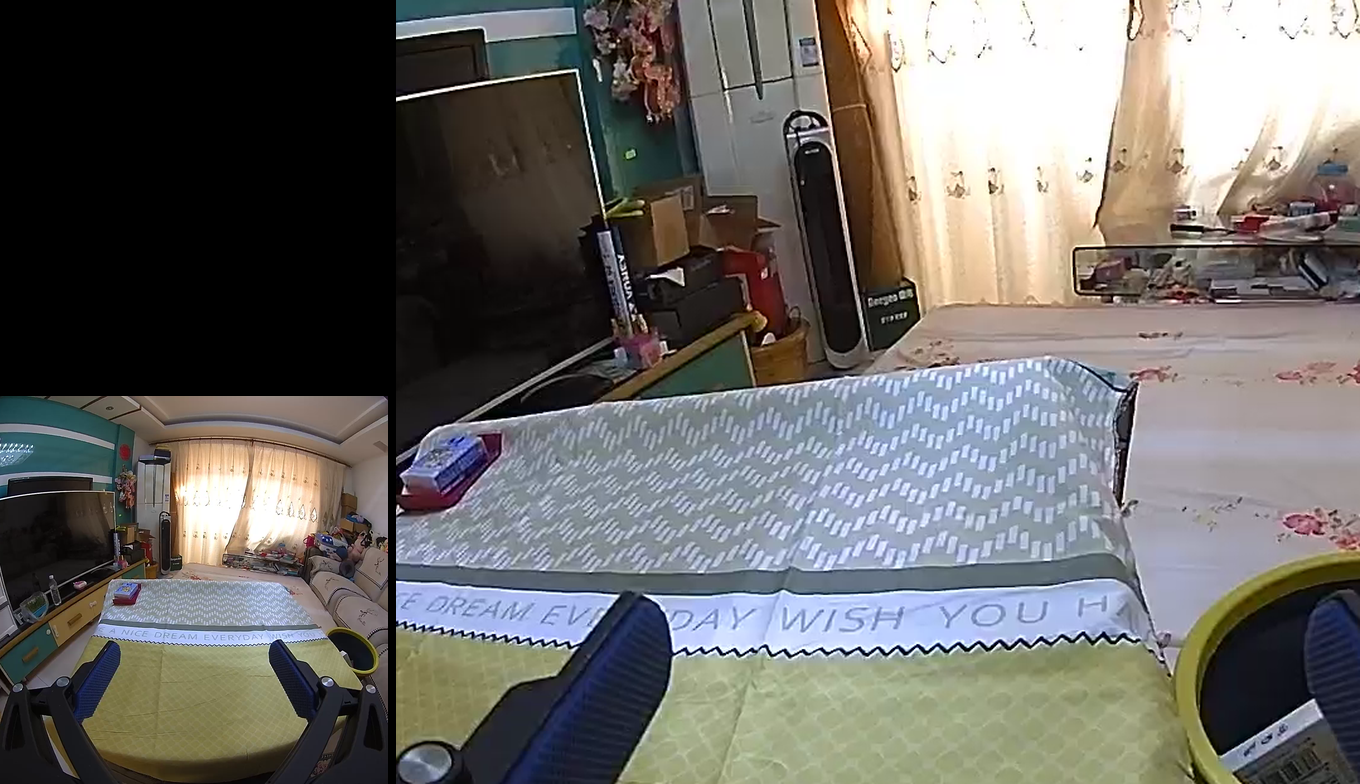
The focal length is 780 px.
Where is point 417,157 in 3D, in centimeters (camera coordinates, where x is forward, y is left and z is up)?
(166.3, 119.3, 57.9)

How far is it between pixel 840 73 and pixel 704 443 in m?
2.616

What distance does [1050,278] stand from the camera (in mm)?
3003

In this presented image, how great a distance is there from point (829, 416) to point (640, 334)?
1723 millimetres

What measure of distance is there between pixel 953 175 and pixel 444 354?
79.86 inches

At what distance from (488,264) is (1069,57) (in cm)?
212.6

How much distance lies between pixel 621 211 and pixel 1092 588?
2.197m

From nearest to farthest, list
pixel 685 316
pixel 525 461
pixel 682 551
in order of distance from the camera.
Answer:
pixel 682 551 < pixel 525 461 < pixel 685 316

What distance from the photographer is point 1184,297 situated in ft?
8.215

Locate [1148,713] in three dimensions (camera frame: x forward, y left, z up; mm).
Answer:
(295, -112, -138)

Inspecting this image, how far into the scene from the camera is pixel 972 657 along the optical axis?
35.1 cm

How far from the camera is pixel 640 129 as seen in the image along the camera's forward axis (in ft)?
8.587

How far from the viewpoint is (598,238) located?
7.223ft

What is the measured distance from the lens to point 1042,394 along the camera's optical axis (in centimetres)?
57.1

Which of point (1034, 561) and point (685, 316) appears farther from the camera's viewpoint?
point (685, 316)

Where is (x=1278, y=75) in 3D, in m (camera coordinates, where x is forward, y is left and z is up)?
(2.371, -1.421, 1.166)

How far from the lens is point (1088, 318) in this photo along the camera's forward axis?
8.197 ft

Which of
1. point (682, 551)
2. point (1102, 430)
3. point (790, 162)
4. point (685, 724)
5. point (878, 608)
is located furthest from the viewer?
point (790, 162)

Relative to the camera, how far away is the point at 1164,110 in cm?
260.9

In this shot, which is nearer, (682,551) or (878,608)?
(878,608)

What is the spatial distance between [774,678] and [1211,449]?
1381 mm

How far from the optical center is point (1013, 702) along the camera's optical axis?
0.318 metres
